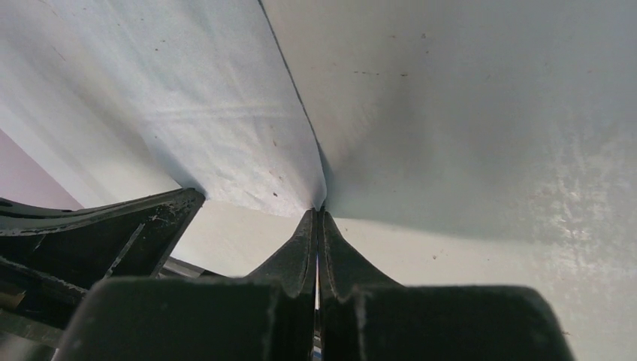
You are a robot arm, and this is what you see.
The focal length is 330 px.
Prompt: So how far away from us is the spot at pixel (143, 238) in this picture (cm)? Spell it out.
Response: Twenty centimetres.

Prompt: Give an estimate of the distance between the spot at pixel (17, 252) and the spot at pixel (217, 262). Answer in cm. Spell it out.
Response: Eighteen centimetres.

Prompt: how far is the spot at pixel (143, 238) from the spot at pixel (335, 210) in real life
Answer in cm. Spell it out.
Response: Thirteen centimetres.

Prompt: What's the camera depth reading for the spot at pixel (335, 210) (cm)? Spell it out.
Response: Fifteen centimetres.

